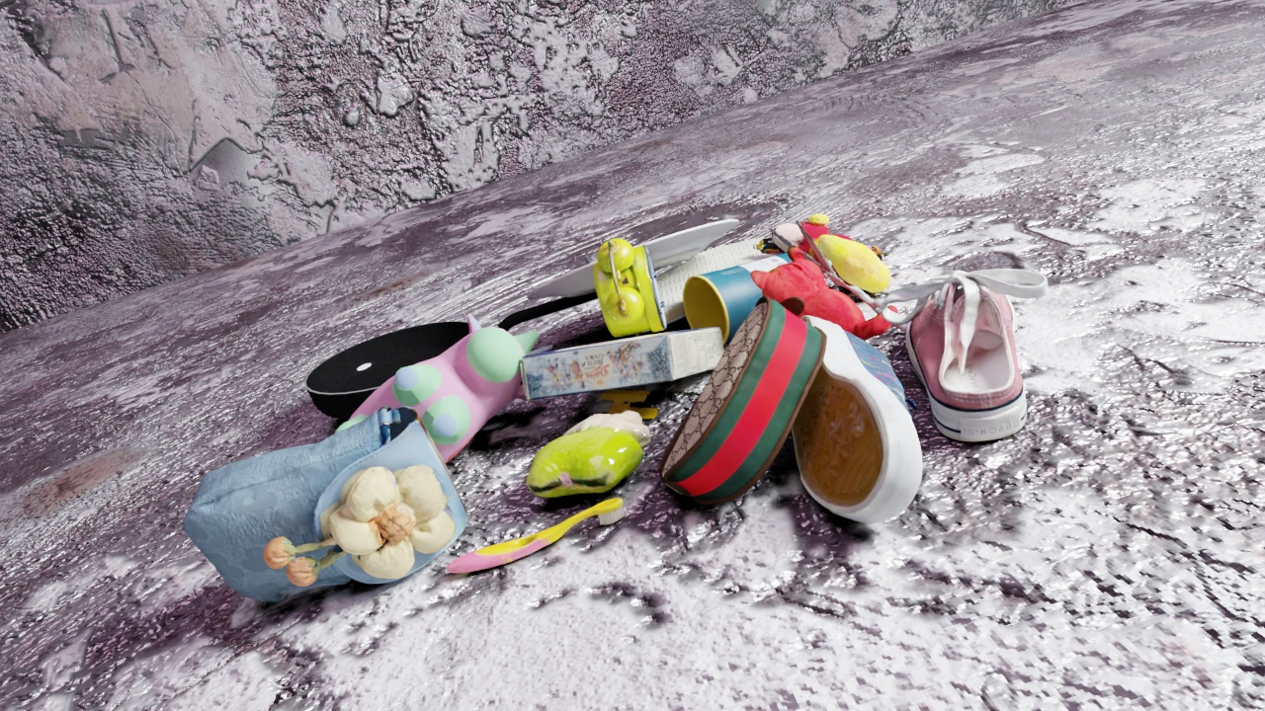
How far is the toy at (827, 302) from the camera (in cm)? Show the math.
Opposite edges: (751, 273), (891, 326)
True size parallel to the image plane: about 13.5 cm
Size in the image = sqrt((891 - 751)^2 + (326 - 273)^2) = 150 px
Focal length: about 910 px
Depth = focal length * true size / size in the image = 910 * 13.5 / 150 = 81.9 cm
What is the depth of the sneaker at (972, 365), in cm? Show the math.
Opposite edges: (961, 270), (961, 441)
True size parallel to the image plane: about 13.2 cm
Size in the image = 441 - 270 = 171 px
Depth = focal length * true size / size in the image = 910 * 13.2 / 171 = 70.2 cm
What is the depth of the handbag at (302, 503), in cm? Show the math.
Opposite edges: (205, 556), (447, 470)
True size parallel to the image plane: about 18.8 cm
Size in the image = sqrt((447 - 205)^2 + (556 - 470)^2) = 257 px
Depth = focal length * true size / size in the image = 910 * 18.8 / 257 = 66.6 cm
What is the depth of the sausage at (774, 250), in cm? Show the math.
Opposite edges: (757, 244), (883, 250)
True size parallel to the image plane: about 14.3 cm
Size in the image = sqrt((883 - 757)^2 + (250 - 244)^2) = 126 px
Depth = focal length * true size / size in the image = 910 * 14.3 / 126 = 103.3 cm
